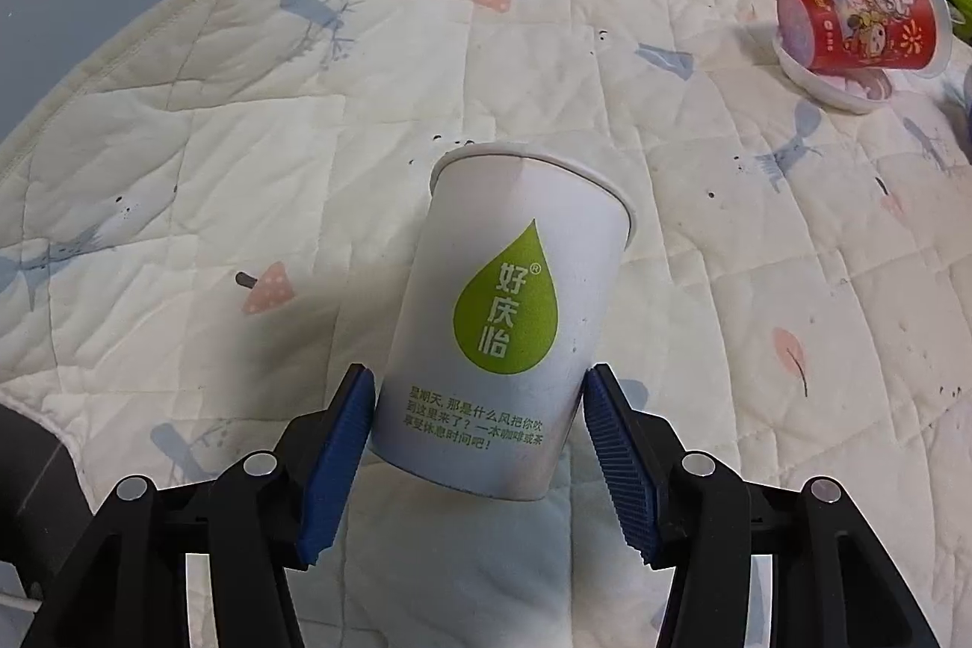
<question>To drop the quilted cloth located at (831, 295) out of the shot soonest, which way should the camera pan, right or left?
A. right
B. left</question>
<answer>B</answer>
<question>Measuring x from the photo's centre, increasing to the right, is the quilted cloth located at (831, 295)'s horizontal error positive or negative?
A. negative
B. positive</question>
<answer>B</answer>
